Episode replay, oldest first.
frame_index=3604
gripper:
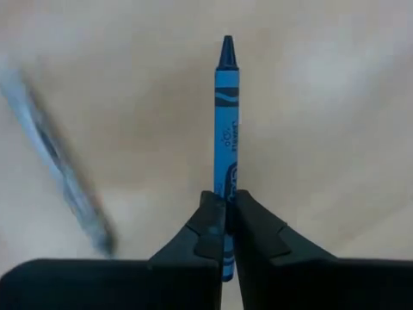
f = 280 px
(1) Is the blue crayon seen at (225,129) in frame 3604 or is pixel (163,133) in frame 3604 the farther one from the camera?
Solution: Farther: pixel (163,133) in frame 3604
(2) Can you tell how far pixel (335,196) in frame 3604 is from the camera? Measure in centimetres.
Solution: Roughly 13.0 cm from the viewpoint.
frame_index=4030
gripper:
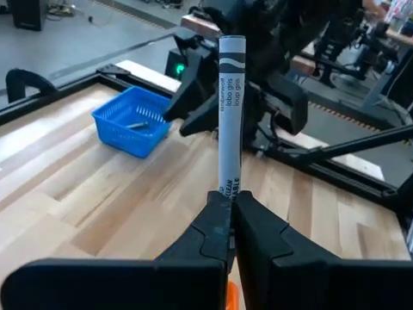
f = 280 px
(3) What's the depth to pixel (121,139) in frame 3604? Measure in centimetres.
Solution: 11.9 cm, roughly.
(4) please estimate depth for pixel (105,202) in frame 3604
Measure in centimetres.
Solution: 12.5 cm or so.
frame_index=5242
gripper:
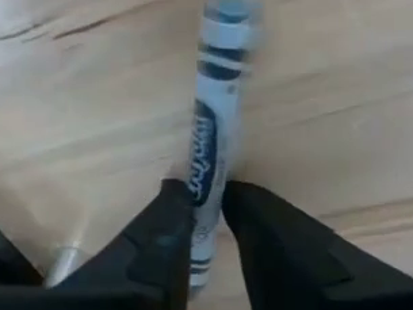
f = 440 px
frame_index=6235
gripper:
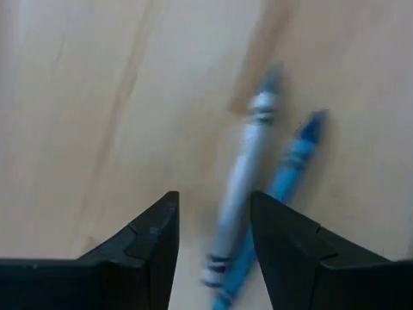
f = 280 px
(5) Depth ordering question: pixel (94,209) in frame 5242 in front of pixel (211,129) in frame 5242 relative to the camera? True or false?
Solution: false
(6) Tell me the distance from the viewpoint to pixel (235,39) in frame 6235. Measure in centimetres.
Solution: Around 11.5 cm.
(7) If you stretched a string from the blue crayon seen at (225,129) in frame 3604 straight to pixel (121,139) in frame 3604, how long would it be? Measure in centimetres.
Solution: Close to 4.9 cm.
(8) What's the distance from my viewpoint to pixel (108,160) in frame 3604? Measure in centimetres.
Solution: Roughly 12.1 cm from the viewpoint.
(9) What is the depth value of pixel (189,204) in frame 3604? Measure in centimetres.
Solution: 12.7 cm from the camera.
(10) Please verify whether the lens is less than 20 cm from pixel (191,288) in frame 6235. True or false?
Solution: true
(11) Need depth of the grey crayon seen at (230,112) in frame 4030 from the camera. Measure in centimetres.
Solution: Somewhere near 9.3 cm.
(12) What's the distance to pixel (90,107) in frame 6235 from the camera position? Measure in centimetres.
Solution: About 11.5 cm from the camera.
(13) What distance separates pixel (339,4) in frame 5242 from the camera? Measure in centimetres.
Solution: Roughly 7.1 cm.
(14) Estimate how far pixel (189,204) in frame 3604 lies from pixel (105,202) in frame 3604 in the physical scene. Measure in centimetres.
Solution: approx 3.8 cm
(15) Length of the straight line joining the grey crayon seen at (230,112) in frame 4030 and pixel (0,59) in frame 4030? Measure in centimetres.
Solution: ~289.1 cm
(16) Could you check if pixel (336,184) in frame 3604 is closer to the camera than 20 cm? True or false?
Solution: true
